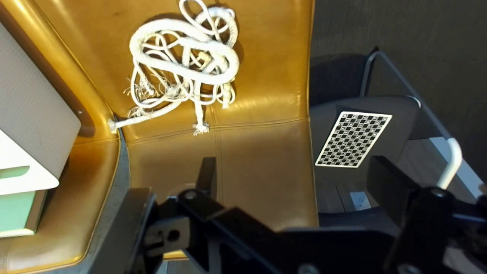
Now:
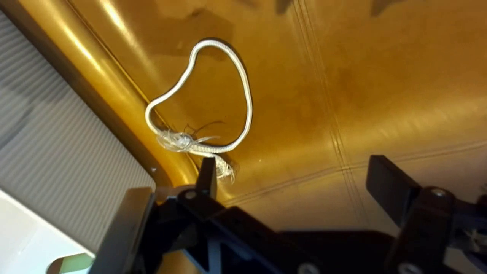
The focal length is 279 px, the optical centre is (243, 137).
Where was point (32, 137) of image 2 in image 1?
out of view
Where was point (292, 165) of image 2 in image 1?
[181, 120]
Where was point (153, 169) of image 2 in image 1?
[79, 112]
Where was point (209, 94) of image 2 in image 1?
[125, 64]
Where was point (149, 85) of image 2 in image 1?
[80, 52]
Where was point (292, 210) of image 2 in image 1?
[178, 150]
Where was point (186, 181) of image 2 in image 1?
[105, 123]
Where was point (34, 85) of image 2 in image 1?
out of view
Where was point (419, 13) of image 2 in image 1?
[254, 40]
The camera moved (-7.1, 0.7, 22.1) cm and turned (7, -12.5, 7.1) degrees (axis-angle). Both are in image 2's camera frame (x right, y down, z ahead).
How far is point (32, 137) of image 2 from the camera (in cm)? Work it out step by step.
In image 1: out of view, so can't triangulate
Estimated depth ~ 28.7 cm
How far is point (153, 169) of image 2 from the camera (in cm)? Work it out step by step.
In image 1: (79, 112)
Lens distortion: small
With the camera's turn undone = (79, 112) rotated by (-7, 12.5, -7.1) degrees = (153, 162)
Parallax in y = 162 - 169 = -7 px, too small to triangulate
Estimated depth ~ 43.7 cm
